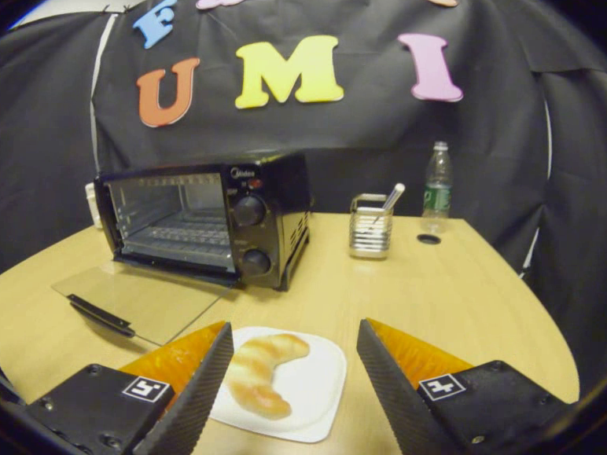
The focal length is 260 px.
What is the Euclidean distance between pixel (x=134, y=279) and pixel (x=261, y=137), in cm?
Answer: 62 cm
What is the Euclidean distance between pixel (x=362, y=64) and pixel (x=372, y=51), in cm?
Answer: 8 cm
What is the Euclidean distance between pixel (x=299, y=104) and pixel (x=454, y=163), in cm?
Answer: 53 cm
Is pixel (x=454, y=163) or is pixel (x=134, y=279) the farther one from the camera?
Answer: pixel (x=454, y=163)
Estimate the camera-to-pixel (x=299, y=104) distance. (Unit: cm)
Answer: 72 cm
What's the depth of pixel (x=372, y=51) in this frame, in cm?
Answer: 61 cm
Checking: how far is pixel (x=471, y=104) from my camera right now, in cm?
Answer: 58 cm
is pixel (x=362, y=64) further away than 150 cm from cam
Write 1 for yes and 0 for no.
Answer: 0
